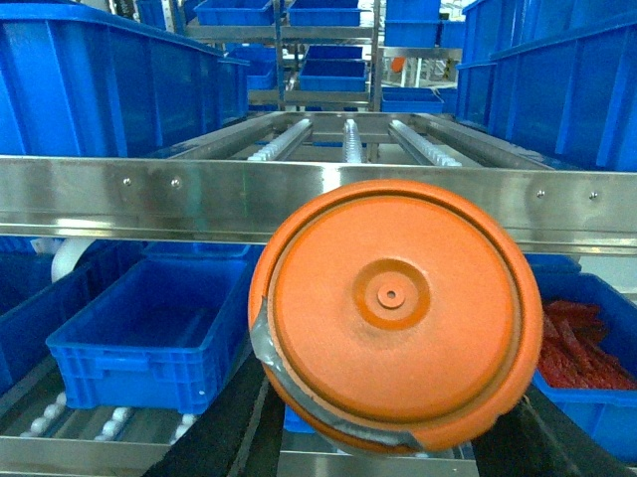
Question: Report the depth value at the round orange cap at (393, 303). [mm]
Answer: 67 millimetres.

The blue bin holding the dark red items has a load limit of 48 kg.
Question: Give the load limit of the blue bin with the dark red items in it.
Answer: 48 kg

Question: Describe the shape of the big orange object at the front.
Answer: It is round, with raised concentric rings at its center.

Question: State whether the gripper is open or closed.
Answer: Closed around the orange object

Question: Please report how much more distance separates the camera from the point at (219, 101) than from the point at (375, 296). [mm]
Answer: 769 millimetres.

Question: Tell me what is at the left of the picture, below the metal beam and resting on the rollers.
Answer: It is an empty blue plastic bin.

